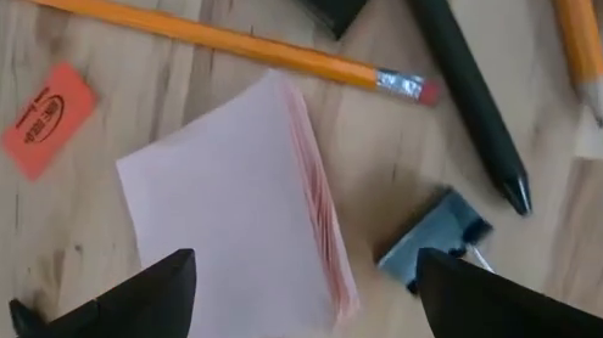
For someone behind the camera facing the same way, is the red eraser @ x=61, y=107 on their right-hand side?
No.
If the gripper shifted slightly right, as seen from its camera, would its distance to the red eraser become smaller or larger?
Larger.
